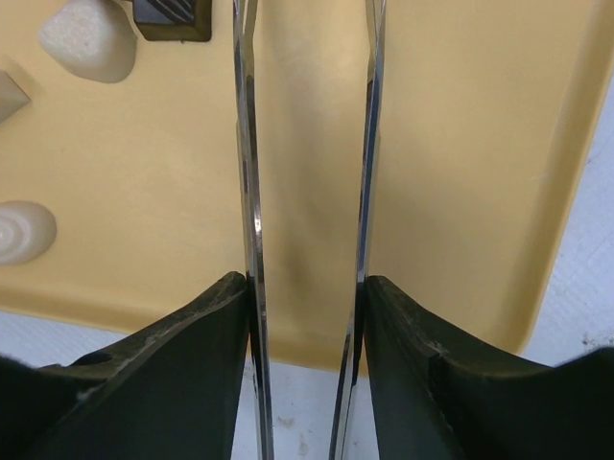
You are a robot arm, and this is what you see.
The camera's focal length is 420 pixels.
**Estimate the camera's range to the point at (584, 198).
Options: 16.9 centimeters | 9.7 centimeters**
16.9 centimeters

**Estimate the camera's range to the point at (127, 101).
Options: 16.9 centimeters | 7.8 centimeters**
16.9 centimeters

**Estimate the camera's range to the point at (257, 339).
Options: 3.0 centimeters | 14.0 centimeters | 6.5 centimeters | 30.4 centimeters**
14.0 centimeters

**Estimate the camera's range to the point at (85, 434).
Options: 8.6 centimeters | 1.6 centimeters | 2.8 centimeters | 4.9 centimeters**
4.9 centimeters

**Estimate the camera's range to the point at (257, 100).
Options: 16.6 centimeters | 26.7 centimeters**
16.6 centimeters

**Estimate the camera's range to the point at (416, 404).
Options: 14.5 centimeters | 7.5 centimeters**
7.5 centimeters

